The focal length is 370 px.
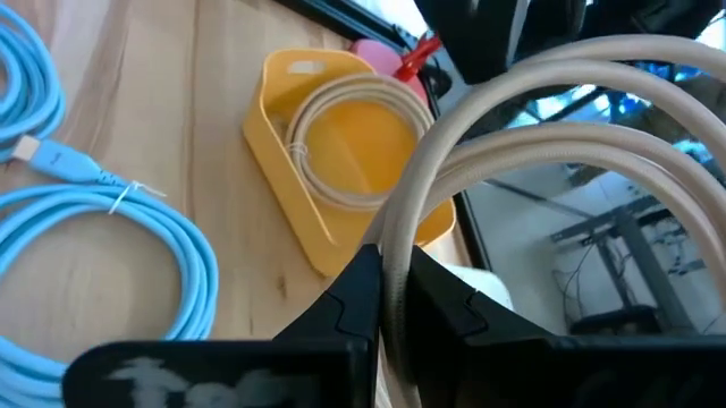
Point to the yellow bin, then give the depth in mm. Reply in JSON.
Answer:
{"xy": [284, 170], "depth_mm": 300}

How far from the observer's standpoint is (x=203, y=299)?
23.7cm

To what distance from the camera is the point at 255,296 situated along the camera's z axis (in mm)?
279

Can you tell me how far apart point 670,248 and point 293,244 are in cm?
311.9

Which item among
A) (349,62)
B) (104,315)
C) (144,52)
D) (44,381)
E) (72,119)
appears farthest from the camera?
(349,62)

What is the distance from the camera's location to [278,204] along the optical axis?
12.95 inches

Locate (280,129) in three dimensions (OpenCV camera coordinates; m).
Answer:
(-0.080, -0.072, 0.367)

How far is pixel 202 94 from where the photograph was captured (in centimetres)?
33.0

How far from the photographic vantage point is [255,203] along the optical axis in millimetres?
315

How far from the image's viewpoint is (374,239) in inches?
4.35

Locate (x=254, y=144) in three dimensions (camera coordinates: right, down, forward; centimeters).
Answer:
(-9.4, -5.0, 32.3)

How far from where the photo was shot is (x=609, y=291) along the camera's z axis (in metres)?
2.616

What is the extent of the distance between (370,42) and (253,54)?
7.40 inches

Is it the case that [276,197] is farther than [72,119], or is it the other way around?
[276,197]

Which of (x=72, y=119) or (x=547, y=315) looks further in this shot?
(x=547, y=315)

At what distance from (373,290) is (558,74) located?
0.078 meters

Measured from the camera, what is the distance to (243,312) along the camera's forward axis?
0.267 m

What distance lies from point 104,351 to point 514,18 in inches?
4.75
